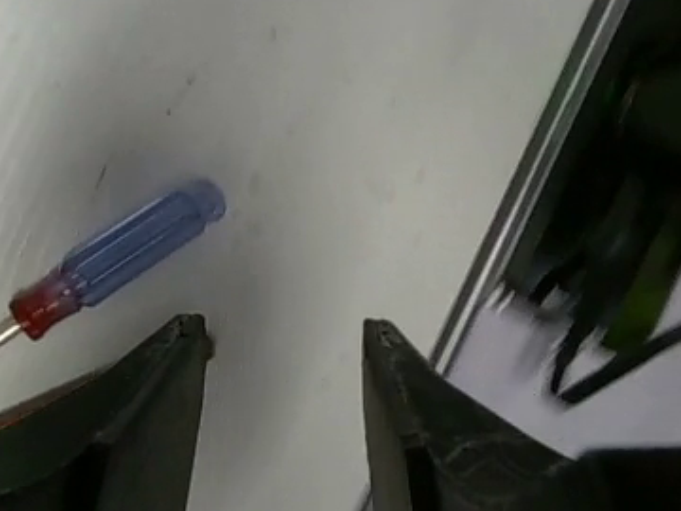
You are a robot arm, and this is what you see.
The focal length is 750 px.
(1) Fingertips: closer than 10 cm to the metal rail near (562, 103)?
Solution: No.
